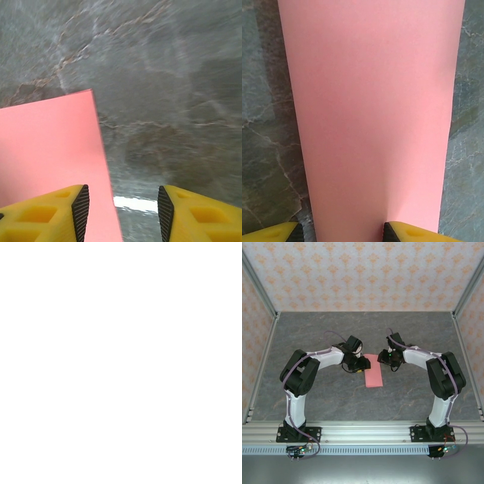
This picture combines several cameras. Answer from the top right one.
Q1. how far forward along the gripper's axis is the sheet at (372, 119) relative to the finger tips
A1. about 1.0cm

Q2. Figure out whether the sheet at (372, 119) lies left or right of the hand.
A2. right

